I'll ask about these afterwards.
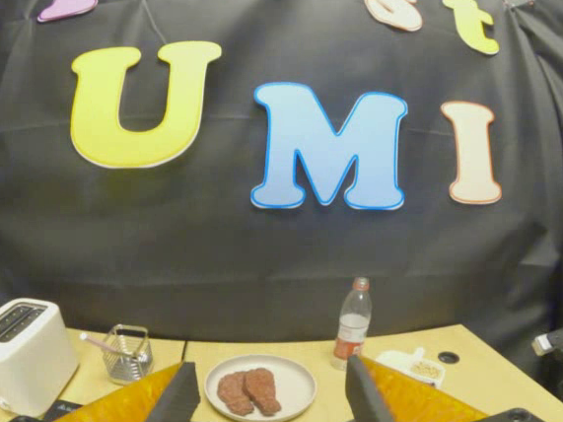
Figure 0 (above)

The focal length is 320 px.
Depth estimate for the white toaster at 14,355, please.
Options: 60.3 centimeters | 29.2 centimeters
29.2 centimeters

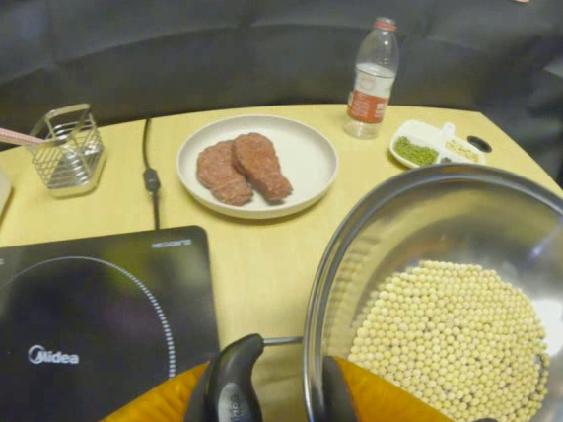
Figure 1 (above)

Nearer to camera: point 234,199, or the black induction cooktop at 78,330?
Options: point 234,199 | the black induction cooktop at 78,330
the black induction cooktop at 78,330

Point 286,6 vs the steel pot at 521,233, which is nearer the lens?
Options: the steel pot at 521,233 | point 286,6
the steel pot at 521,233

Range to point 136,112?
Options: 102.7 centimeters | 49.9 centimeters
49.9 centimeters

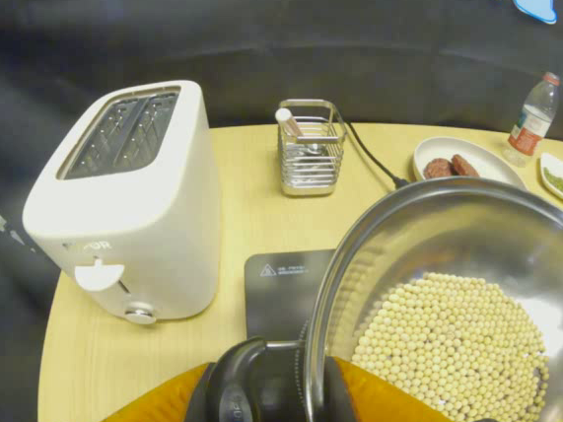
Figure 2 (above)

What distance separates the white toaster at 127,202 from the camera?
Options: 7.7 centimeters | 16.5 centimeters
16.5 centimeters

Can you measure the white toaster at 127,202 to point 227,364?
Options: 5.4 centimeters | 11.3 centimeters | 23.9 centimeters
11.3 centimeters

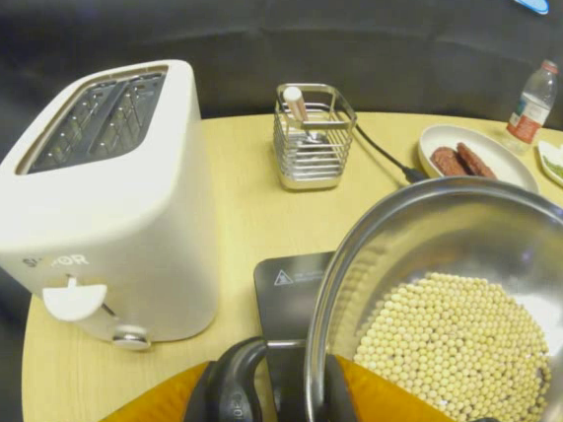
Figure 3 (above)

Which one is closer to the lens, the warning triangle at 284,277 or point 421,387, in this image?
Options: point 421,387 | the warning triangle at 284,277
point 421,387

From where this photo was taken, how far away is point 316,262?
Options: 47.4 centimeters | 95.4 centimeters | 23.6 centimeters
23.6 centimeters

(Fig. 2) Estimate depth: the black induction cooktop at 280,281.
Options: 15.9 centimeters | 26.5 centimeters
26.5 centimeters

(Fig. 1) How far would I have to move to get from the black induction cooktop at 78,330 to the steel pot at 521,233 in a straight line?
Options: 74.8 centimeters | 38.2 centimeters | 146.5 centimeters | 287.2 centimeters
38.2 centimeters

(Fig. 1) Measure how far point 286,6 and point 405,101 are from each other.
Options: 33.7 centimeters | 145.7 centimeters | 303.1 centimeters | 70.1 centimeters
33.7 centimeters

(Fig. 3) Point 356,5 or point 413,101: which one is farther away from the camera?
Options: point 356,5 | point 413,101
point 413,101

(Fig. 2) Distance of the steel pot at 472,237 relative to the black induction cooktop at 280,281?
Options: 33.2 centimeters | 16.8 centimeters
16.8 centimeters

